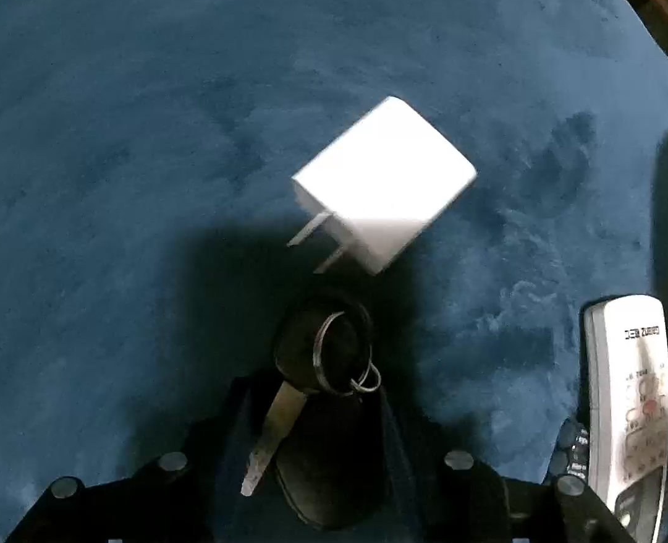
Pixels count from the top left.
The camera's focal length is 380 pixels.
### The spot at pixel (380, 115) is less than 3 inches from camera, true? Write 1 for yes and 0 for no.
0

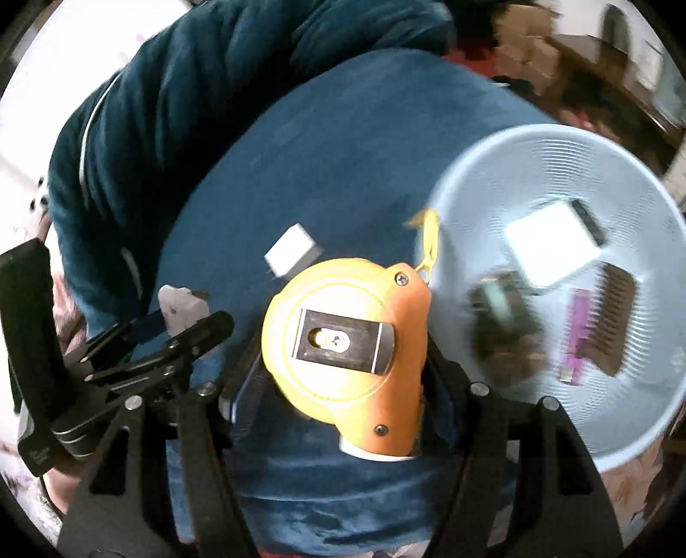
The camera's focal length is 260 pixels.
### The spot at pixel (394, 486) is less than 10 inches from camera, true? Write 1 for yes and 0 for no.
1

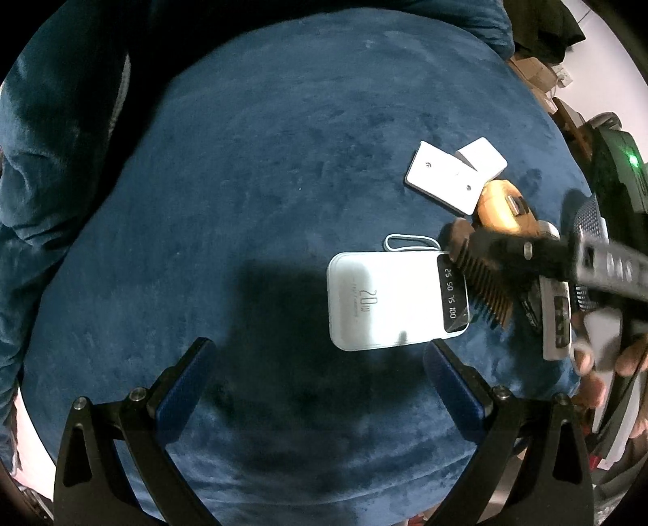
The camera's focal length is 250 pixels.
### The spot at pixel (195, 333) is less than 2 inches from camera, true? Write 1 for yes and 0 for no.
0

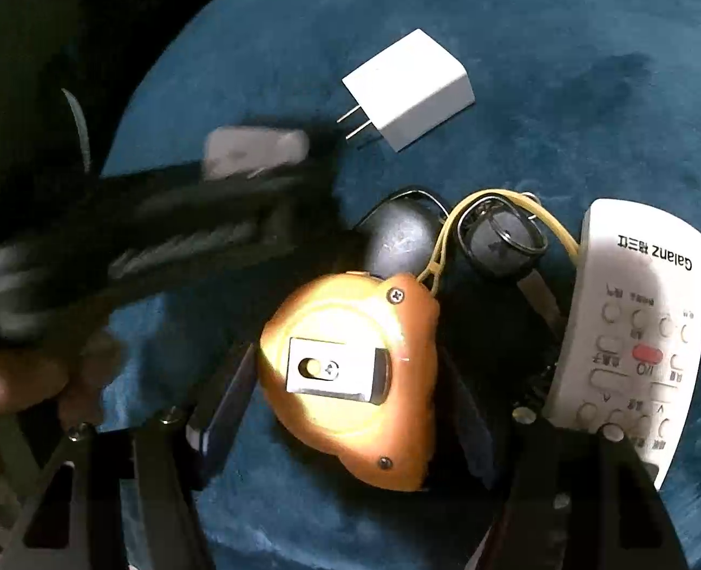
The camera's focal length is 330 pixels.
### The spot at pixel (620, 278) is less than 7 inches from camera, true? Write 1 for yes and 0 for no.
1

